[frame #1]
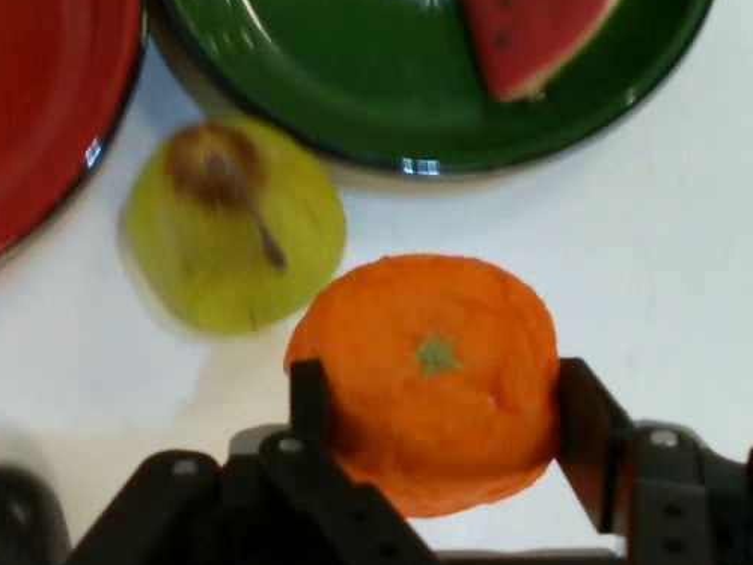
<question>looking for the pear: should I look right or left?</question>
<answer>left</answer>
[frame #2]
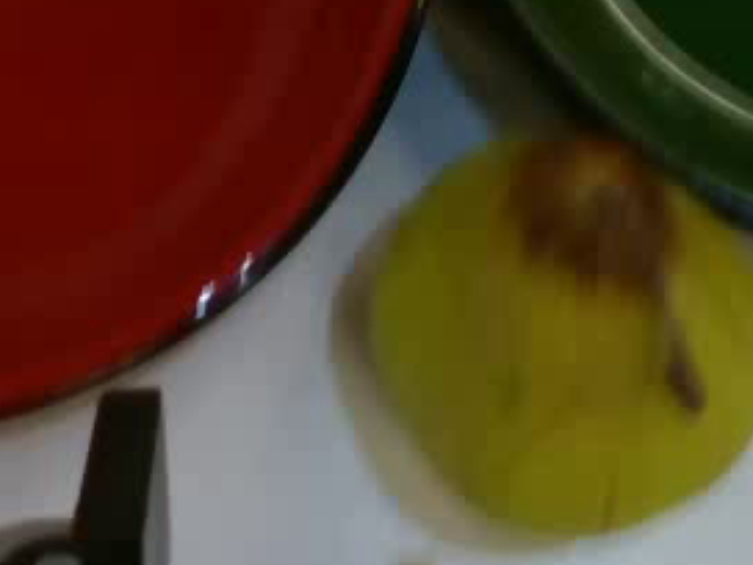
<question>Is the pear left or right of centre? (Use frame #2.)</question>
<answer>right</answer>
